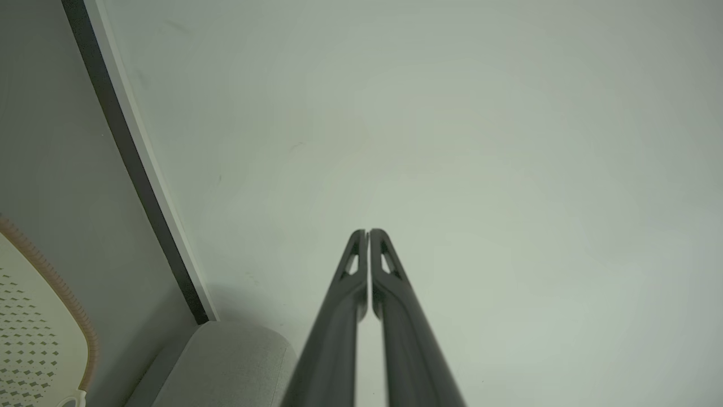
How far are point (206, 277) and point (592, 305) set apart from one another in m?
1.096

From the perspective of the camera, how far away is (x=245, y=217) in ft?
2.118

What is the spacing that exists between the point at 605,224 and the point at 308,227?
2.326 feet

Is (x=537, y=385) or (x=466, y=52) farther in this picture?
(x=537, y=385)

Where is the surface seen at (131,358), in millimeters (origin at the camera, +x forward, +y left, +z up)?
(585, 509, -316)

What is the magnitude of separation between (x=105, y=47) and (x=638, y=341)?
5.112ft

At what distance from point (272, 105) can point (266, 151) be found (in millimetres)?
93

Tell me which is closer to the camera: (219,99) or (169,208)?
(219,99)

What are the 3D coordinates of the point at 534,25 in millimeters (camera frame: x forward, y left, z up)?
(450, -289, 319)

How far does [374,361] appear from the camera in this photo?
2.970 ft

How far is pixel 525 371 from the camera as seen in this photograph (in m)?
0.948

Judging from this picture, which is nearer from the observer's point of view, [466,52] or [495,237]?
[466,52]

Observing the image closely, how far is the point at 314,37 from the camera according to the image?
1.514 ft

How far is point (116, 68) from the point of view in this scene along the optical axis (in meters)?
0.474

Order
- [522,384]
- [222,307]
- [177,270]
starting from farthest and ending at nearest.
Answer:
[522,384], [222,307], [177,270]

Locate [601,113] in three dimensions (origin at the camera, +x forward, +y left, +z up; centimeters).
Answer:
(51.9, -46.5, 19.7)

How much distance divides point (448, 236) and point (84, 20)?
820 mm

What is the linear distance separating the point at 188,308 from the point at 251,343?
0.986ft

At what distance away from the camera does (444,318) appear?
2.704 ft

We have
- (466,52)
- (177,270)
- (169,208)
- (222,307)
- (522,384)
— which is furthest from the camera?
(522,384)

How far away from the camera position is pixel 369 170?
58.6 centimetres

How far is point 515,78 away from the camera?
0.493 m

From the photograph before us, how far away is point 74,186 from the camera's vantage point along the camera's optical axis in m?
0.463
